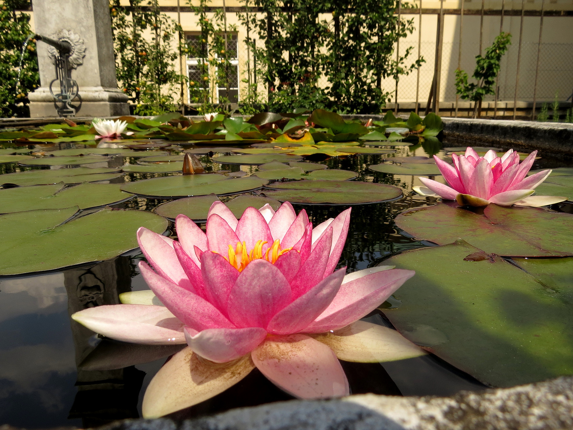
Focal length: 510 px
Input: Estimate the physical length of the pink water lily flower seen at (252, 307) from the picture. Answer in cm.
Output: 13.1 centimeters.
Input: Can you estimate how far the pink water lily flower seen at (252, 307) is from the pink petal seen at (133, 324)? Answer in cm.
Output: 4.7 centimeters.
